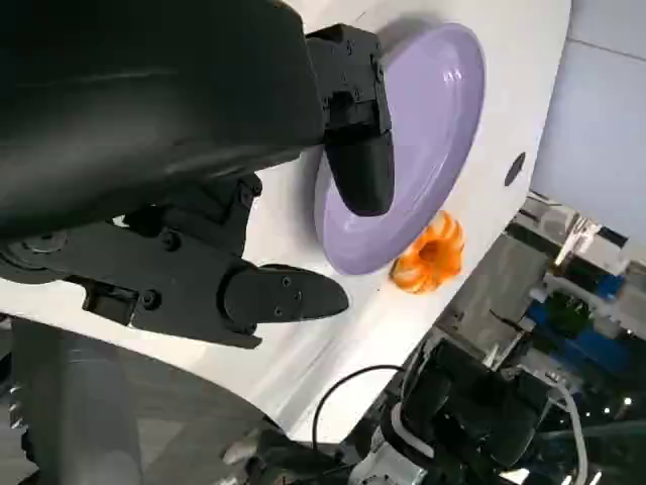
What's the z-distance of pixel (457,191) from the camera? In cm, please. Leave out the unit.

53.9

Let me know the depth of pixel (325,384). In cm, please. Leave out the unit.

51.7

Estimate depth: pixel (218,359). In cm, please. Leave out the unit.

31.3

How much distance separates the camera from pixel (411,209)? In cm, please. Leave out the unit.

40.5

what depth is pixel (171,373) at
In cm, please. Leave out the unit.

130.3

Pixel (613,122) and pixel (305,394): which of them is farther from the lens?

pixel (613,122)

What distance separates pixel (218,359) from pixel (613,122)? In cm, please. Leave out the unit.

63.1

